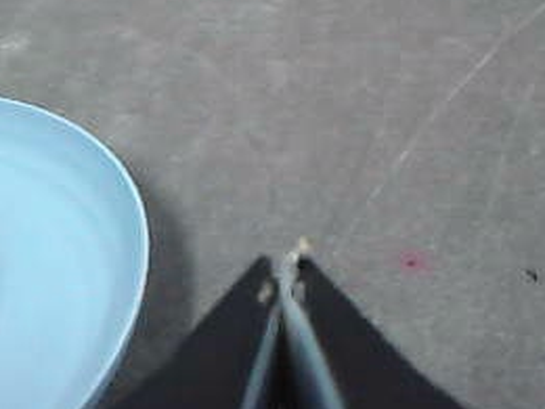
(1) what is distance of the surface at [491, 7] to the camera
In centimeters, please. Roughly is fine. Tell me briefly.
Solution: The surface at [491, 7] lies at roughly 41 cm from the camera.
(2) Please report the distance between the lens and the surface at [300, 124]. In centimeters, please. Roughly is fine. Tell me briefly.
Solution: In this image, the depth of the surface at [300, 124] is roughly 36 cm.
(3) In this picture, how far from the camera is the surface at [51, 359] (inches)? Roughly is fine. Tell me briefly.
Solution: In camera coordinates, the surface at [51, 359] has a depth of 11 in.
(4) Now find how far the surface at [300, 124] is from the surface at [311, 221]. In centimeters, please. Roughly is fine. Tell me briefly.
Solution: Taking depth into account, the surface at [311, 221] and the surface at [300, 124] are 5 cm apart.
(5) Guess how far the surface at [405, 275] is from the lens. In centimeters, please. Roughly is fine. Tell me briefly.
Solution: Along the camera's viewing axis, the surface at [405, 275] is 30 cm out.
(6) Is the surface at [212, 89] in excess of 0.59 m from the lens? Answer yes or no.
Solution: no
